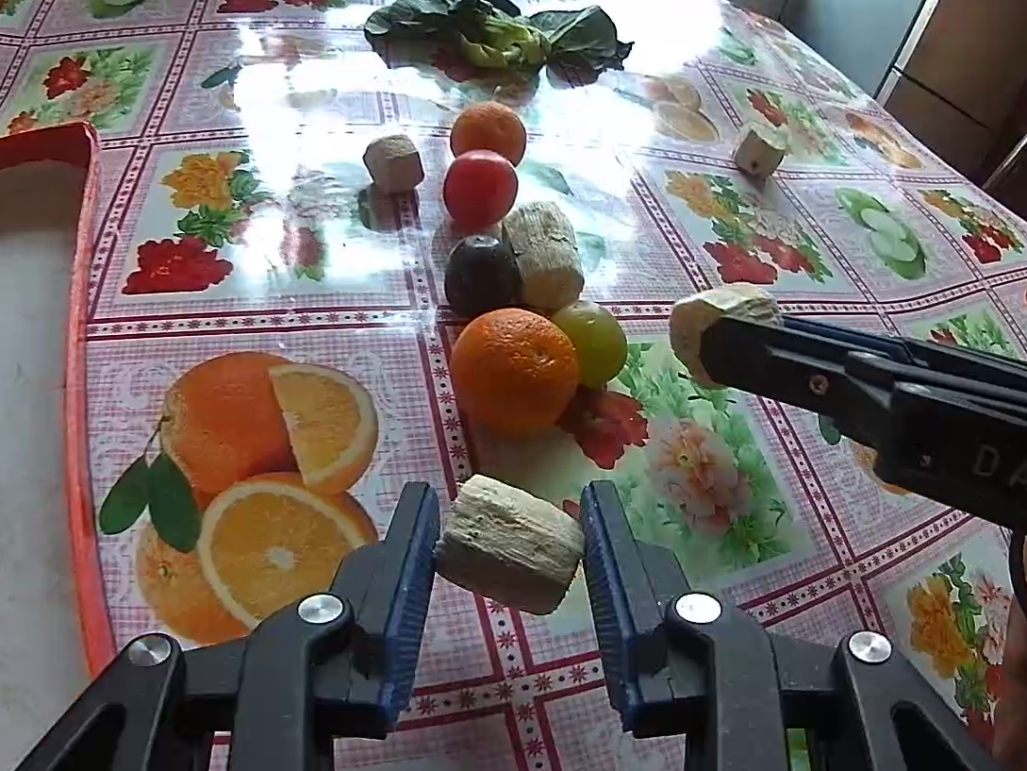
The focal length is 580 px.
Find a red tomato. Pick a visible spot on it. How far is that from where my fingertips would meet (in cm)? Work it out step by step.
Where the fingertips would meet: at (505, 500), depth: about 13.1 cm
Red tomato: at (478, 190), depth: about 22.0 cm
Forward = object depth - fingertip depth = 22.0 - 13.1 = 8.9 cm
Right of the fingertips: about -1.1 cm
Down from the fingertips: about -9.6 cm
Straight-line distance = sqrt(forward^2 + right^2 + down^2) = sqrt(8.9^2 + (-1.1)^2 + (-9.6)^2) = 13.1 cm
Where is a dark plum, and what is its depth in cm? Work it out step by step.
Position in the image: (481, 276)
Opposite edges: (443, 285), (518, 266)
Span in the image = sqrt((518 - 443)^2 + (285 - 266)^2) = 77 px
True span: about 2.6 cm
Depth = focal length * true span / span in the image = 580 * 2.6 / 77 = 19.6 cm
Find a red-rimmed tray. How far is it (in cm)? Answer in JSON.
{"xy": [73, 296], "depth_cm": 13.2}
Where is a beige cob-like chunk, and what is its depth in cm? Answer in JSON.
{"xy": [512, 544], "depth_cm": 11.0}
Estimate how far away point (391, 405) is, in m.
0.173
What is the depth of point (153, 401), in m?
0.153
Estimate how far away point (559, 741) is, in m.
0.119
